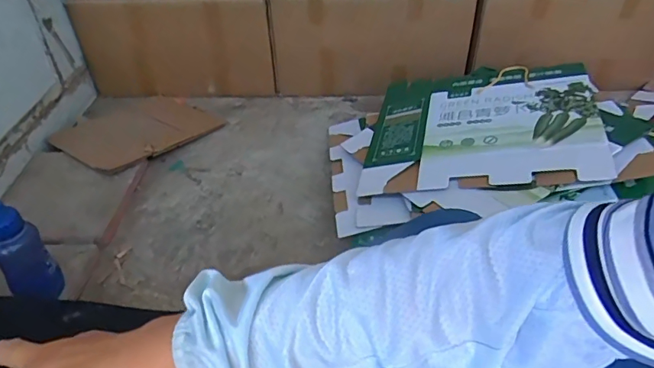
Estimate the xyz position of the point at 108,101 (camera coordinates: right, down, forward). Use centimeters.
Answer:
(-69.7, -26.4, 152.7)

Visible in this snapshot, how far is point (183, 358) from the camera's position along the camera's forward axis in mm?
291

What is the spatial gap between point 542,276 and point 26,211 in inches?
46.29

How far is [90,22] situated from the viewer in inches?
54.35

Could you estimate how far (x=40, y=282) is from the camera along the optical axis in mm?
851

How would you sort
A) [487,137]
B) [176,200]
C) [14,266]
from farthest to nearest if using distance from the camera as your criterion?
[176,200] → [487,137] → [14,266]

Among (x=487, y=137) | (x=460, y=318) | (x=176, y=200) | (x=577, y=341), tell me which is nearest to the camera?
(x=577, y=341)

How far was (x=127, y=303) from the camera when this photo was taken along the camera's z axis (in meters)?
0.928

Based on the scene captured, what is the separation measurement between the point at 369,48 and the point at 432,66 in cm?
23.5

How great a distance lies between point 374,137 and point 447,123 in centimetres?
17.5

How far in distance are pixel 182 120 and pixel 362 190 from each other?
2.126ft

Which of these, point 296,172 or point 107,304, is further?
point 296,172

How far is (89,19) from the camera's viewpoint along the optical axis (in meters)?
1.375

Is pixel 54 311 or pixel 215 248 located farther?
pixel 215 248

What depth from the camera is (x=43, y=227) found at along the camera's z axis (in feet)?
3.500

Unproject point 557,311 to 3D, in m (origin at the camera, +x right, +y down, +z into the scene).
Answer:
(0.113, 0.063, 0.235)

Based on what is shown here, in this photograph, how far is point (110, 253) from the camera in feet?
3.392

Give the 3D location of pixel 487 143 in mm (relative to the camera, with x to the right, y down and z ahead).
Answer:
(332, -85, 994)

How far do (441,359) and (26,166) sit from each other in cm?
124.5

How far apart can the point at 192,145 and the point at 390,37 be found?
0.655 m

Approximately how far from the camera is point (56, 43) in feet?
4.255

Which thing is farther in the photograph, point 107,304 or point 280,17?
point 280,17

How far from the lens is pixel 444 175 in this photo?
3.128 ft
